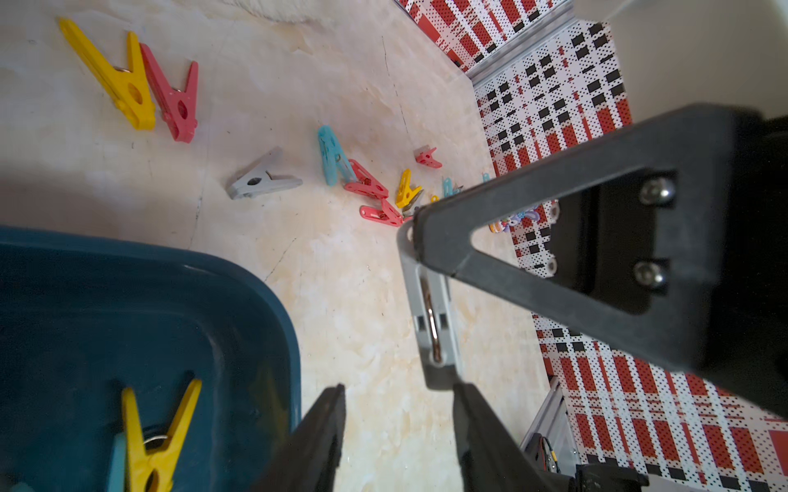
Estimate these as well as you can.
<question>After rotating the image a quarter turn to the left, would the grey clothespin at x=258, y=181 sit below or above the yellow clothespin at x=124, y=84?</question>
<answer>above</answer>
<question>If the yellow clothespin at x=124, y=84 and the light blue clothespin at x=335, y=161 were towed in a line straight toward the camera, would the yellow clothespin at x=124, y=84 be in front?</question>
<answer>yes</answer>
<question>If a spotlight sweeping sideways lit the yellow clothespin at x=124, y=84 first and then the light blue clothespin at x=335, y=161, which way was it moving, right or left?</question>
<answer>right</answer>
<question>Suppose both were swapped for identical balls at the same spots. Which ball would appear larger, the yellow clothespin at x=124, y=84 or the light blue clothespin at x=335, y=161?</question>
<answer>the yellow clothespin</answer>
